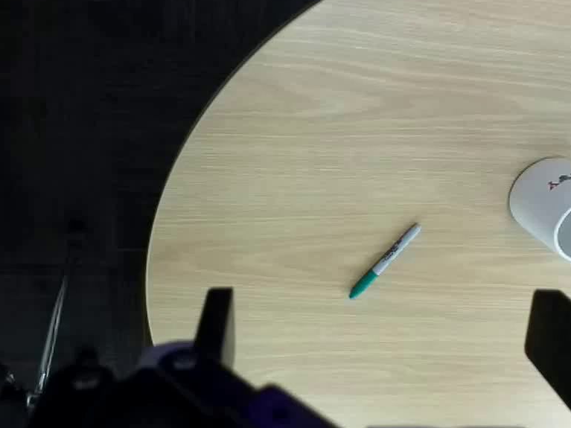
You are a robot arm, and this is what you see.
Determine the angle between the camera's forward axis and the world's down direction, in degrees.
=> approx. 26°
